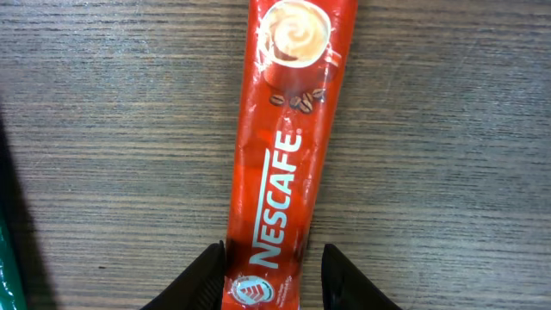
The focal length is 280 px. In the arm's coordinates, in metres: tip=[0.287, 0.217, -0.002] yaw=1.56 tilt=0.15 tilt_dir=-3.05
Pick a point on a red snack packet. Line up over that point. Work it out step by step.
Red snack packet: pixel (299, 37)
Spot straight below the gripper: (272, 256)
Gap right in the picture ≈ 0.007 m
Gap up in the picture ≈ 0.068 m
Picture right, in the arm's axes = (cos(yaw), sin(yaw)) = (cos(1.56), sin(1.56)) = (0.011, 1.000)
Picture up, in the arm's axes = (-sin(yaw), cos(yaw)) = (-1.000, 0.011)
Move = gap right * picture right + gap up * picture up = 0.007 * (0.011, 1.000) + 0.068 * (-1.000, 0.011) = (-0.068, 0.008) m
New position = tip + move = (0.287, 0.217) + (-0.068, 0.008) = (0.219, 0.225) m
Length of the move = sqrt((-0.068)^2 + 0.008^2) = 0.068 m
Lined up already (within 0.02 m)? 0.068 >= 0.02, so no
